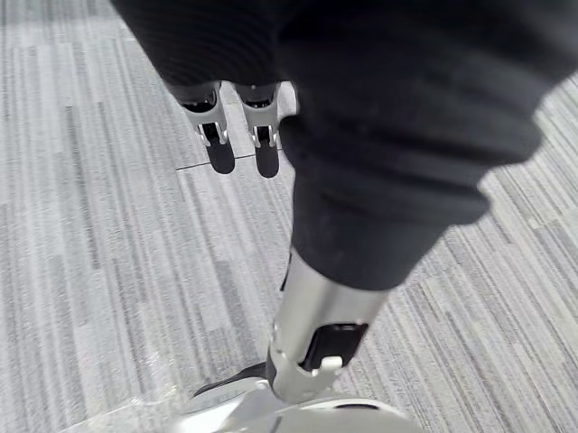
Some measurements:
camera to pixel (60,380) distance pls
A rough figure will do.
Somewhere near 17 in.

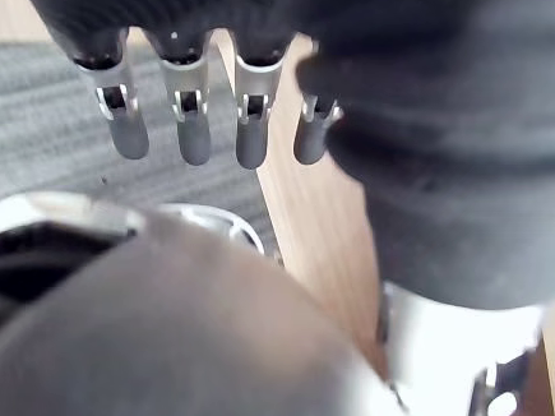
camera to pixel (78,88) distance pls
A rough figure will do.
Somewhere near 23 in.

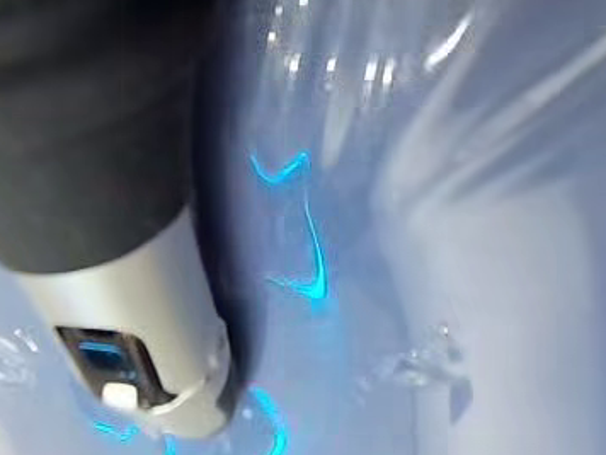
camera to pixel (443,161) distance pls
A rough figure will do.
Somewhere near 7 in.

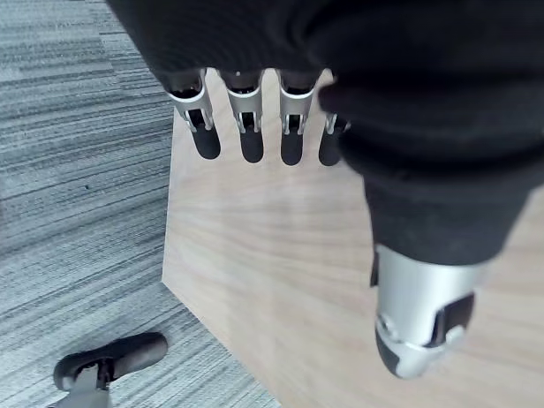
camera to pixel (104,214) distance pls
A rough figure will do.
Somewhere near 21 in.

